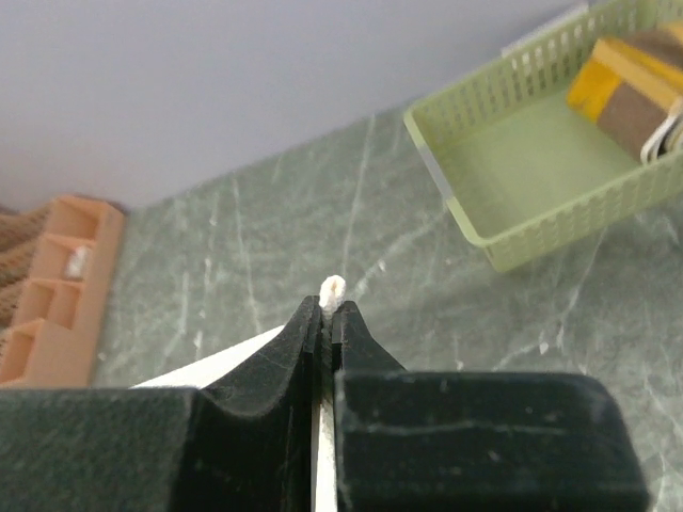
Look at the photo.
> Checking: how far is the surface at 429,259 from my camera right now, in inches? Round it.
20 in.
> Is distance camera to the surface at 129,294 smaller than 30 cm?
Nope.
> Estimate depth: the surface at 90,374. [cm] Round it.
67 cm.
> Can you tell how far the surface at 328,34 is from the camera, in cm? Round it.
57 cm.
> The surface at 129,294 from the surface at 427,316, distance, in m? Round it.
0.48 m.
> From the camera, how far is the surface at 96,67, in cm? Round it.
59 cm.
